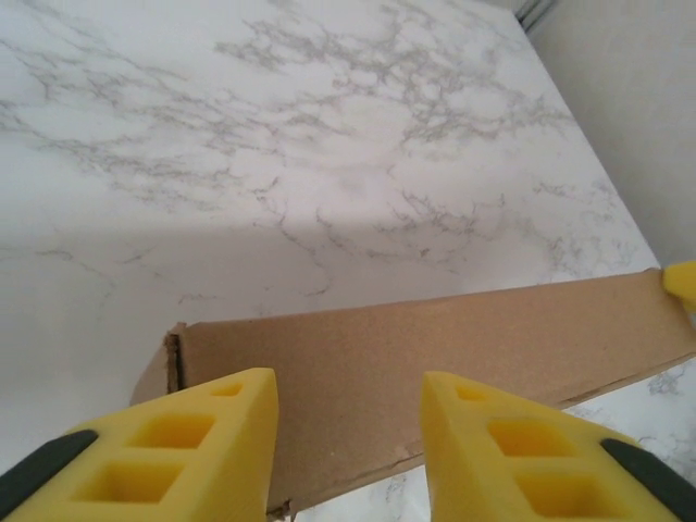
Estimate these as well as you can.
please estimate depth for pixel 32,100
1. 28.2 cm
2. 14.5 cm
1

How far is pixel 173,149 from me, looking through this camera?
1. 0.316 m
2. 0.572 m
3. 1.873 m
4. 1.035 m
1

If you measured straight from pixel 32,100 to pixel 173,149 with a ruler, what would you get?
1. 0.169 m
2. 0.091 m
2

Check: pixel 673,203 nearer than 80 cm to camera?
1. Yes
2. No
1

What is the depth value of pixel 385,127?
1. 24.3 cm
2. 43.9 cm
2

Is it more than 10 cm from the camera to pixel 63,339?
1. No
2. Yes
2

